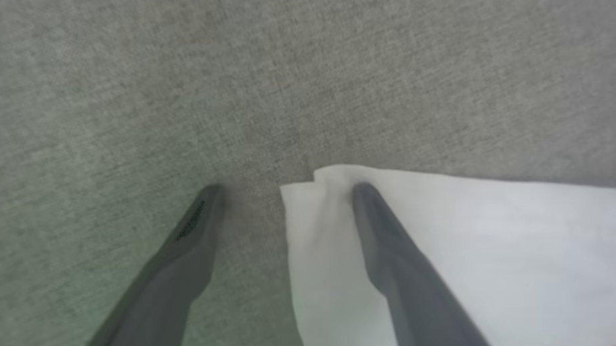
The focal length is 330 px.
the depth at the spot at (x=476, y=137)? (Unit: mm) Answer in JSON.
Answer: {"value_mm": 86}
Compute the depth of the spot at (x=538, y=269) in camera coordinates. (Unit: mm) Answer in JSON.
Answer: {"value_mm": 98}
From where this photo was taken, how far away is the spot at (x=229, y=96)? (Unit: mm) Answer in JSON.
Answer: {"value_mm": 75}
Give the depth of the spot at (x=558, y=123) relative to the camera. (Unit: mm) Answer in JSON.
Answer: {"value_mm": 89}
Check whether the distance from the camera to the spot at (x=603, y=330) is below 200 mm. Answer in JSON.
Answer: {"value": true}
